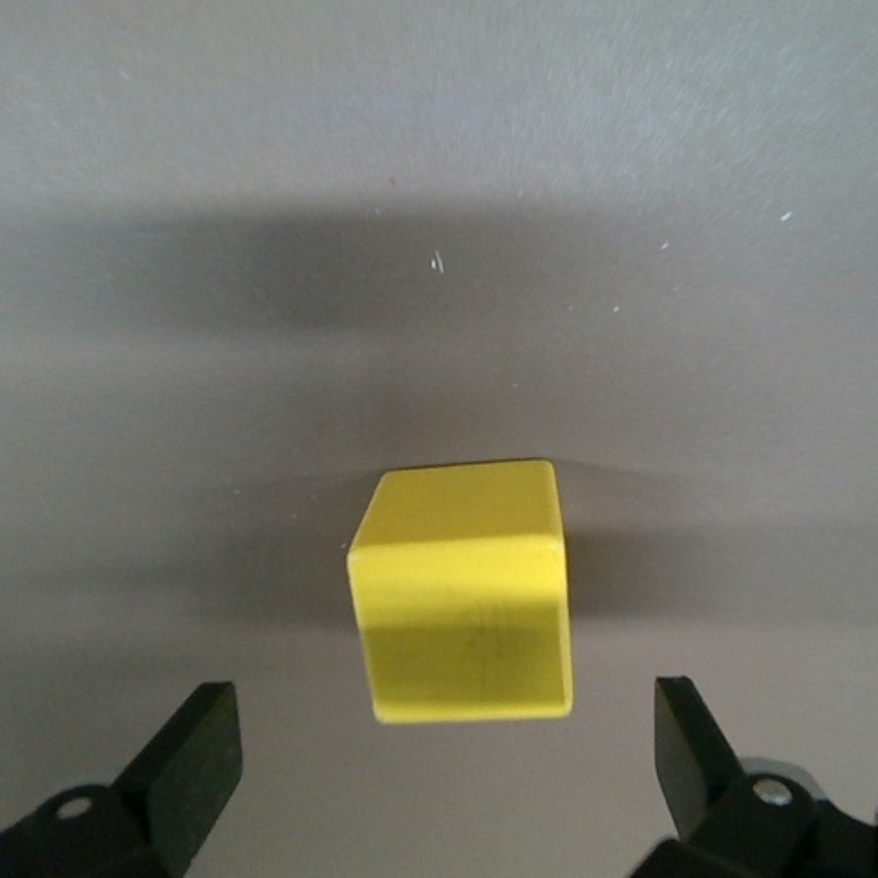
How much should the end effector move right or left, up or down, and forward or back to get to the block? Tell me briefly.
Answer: Approximately 0.2 cm right, 3.3 cm up and 0.4 cm forward.
